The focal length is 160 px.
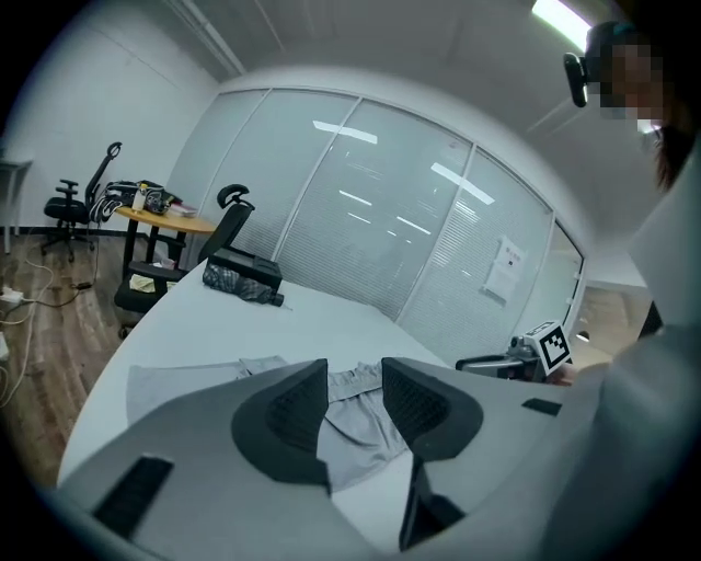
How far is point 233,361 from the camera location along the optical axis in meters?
0.236

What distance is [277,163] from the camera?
117.2cm

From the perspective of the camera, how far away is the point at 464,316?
1.152m

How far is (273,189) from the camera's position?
1.198m

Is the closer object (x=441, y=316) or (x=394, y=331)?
(x=394, y=331)

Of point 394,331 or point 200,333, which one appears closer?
point 200,333

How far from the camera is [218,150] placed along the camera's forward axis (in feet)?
3.920

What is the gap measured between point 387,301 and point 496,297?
942mm

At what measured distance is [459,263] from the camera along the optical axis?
1.121 metres

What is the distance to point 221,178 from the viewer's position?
4.017 feet

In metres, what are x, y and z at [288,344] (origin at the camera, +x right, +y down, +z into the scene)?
(-0.149, 0.152, 0.360)

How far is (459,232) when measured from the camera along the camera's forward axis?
109.8 centimetres

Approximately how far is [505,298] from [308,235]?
5.606 ft

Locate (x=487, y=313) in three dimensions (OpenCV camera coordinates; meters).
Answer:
(1.124, 0.282, 1.132)

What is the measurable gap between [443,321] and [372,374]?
1.029 metres

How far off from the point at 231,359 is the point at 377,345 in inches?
17.79

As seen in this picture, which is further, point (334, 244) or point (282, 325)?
point (334, 244)
